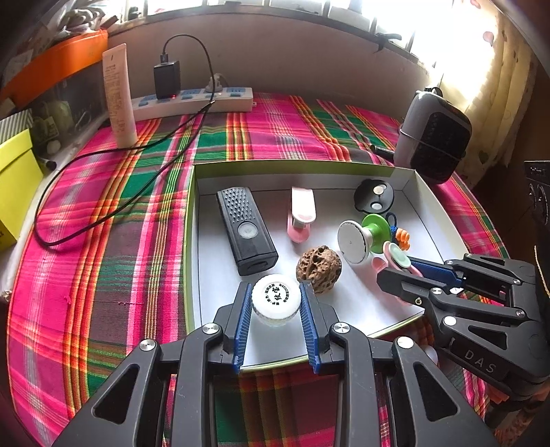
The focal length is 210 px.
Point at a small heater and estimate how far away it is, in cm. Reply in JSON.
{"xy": [433, 134], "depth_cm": 19.6}
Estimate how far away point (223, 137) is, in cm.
24.2
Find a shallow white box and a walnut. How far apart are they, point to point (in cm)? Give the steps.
Shallow white box: at (418, 193), depth ≈ 20.4 cm
Walnut: at (319, 268), depth ≈ 12.4 cm
Offset in the image plane ≈ 15.7 cm
Depth offset = 20.4 - 12.4 = 8.0 cm
Total distance = √(offset in the image plane² + depth offset²) = √(15.7² + 8.0²) = 17.6 cm
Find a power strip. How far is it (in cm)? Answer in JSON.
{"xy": [193, 100], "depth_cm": 27.5}
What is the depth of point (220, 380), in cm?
10.0
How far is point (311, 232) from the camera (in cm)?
17.2
